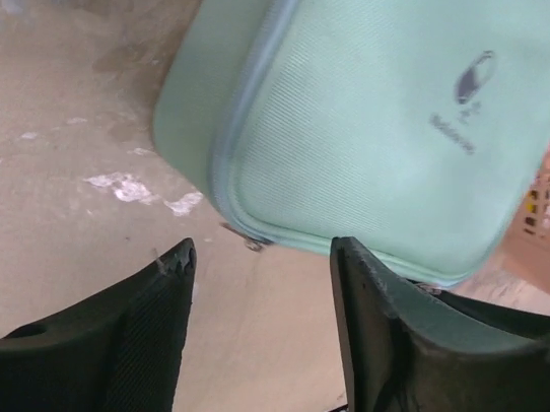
From the tips of the fingers, how far is it to the mint-green woven-fabric medicine kit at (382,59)? Reply in plain English. -> That's about 104 millimetres.
